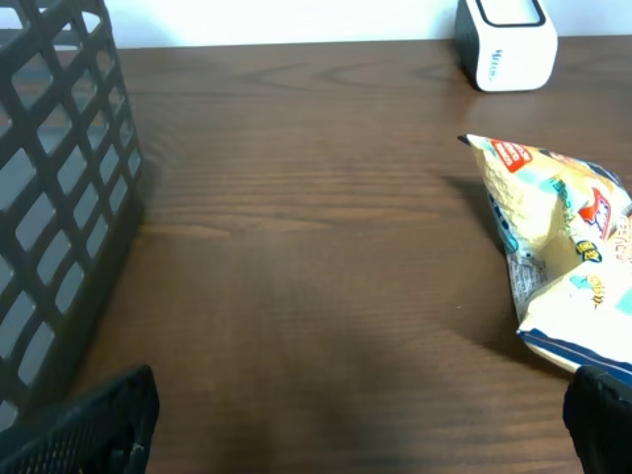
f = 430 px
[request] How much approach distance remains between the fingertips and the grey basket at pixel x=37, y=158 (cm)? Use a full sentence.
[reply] The remaining forward travel before the fingers are even with the grey basket at pixel x=37, y=158 is 10.2 cm.
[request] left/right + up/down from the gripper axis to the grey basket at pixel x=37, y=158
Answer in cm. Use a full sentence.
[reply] The alignment correction needed for the grey basket at pixel x=37, y=158 in the gripper's own frame is 13.4 cm left and 2.4 cm up.
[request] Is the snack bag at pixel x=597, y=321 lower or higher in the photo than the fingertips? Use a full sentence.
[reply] In the photo, the snack bag at pixel x=597, y=321 appears higher than the fingertips.
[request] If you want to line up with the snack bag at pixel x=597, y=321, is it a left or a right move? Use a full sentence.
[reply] The snack bag at pixel x=597, y=321 lies to the gripper's right.
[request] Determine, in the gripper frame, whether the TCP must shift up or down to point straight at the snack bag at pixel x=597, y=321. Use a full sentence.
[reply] In the tool frame, the vertical direction toward the snack bag at pixel x=597, y=321 is down.
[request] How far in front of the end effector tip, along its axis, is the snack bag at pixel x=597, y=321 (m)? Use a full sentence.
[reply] The along-axis distance from the fingertips to the snack bag at pixel x=597, y=321 works out to 0.077 m.
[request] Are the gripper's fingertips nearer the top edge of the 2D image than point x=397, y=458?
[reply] Yes.
